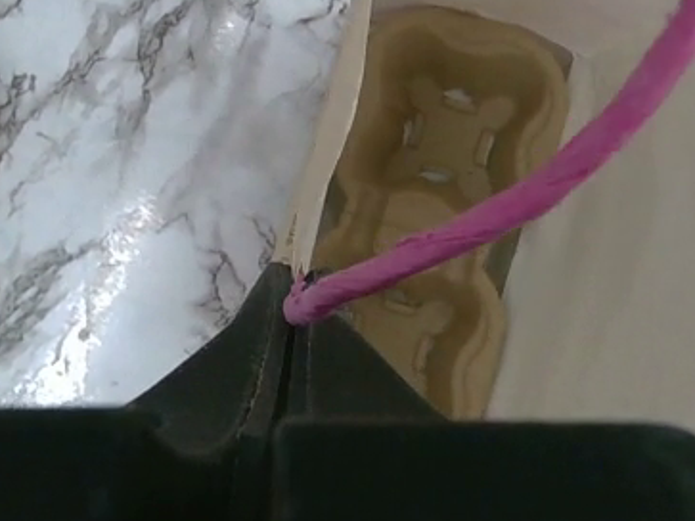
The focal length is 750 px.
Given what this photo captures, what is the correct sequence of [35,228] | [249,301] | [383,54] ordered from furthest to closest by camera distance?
[35,228], [383,54], [249,301]

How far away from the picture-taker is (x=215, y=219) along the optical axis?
0.391 m

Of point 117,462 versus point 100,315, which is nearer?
point 117,462

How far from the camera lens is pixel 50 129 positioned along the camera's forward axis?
14.68 inches

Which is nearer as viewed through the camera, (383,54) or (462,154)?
(383,54)

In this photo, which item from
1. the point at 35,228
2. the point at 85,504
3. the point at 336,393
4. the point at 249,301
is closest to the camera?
the point at 85,504

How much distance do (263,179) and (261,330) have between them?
0.292 meters

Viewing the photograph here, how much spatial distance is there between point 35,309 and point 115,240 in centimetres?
5.2

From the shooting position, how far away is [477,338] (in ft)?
1.182

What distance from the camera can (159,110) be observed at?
1.254 ft

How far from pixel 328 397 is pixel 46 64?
0.343m

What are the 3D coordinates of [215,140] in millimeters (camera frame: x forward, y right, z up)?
(389, -69, 63)

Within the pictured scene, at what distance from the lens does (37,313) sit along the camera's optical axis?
1.238ft

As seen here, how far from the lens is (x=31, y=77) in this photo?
37.0 centimetres

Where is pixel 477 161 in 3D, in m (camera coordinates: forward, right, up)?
(0.391, 0.068, 0.052)

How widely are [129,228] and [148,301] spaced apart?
3.9 cm

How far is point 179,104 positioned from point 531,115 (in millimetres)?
179

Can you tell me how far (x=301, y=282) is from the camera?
0.134m

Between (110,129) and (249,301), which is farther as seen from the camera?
(110,129)

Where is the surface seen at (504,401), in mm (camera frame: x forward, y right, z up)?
(352, 72, -64)

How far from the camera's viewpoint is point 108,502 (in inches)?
1.43

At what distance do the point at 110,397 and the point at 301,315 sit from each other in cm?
29.9

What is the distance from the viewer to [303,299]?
0.123 meters
